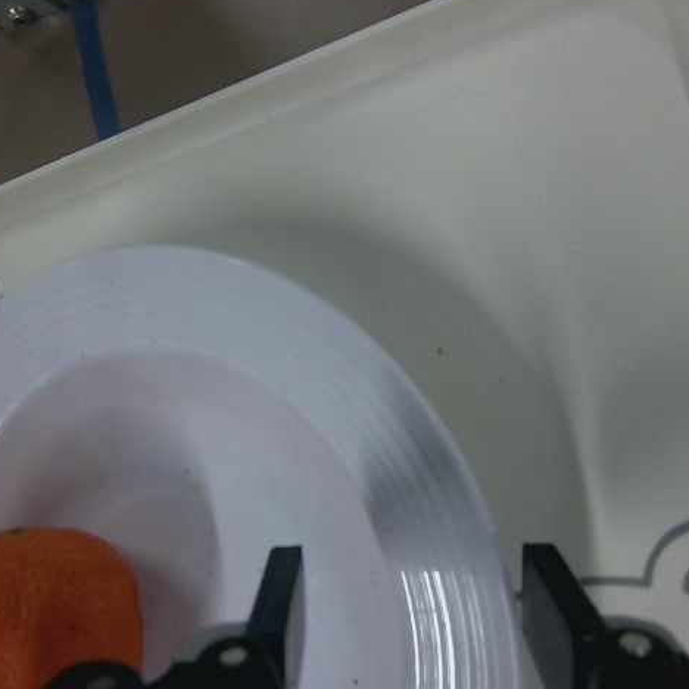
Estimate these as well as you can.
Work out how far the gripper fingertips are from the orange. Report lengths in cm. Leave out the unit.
10.9
